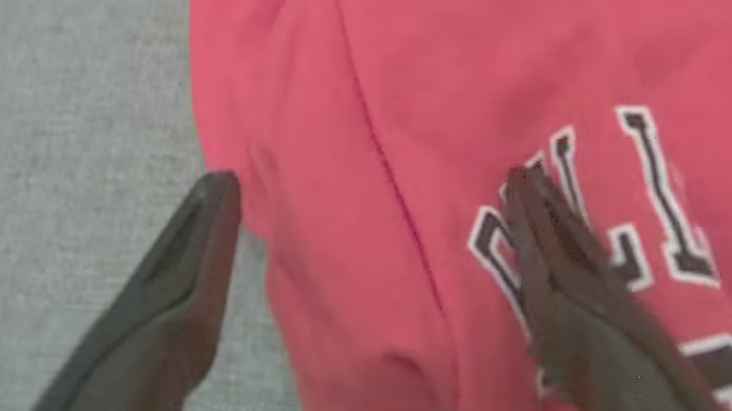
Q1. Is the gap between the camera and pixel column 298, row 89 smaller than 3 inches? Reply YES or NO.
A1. NO

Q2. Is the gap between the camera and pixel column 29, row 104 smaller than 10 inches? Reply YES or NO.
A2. YES

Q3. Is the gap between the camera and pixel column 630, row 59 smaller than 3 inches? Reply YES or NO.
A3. NO

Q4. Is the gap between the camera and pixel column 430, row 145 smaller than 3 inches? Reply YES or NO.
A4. NO

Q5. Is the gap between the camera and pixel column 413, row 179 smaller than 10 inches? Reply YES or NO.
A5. YES

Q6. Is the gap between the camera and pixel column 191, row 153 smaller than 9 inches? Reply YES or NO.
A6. YES

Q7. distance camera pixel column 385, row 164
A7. 4 inches

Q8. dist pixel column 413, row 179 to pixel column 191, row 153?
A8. 3 inches

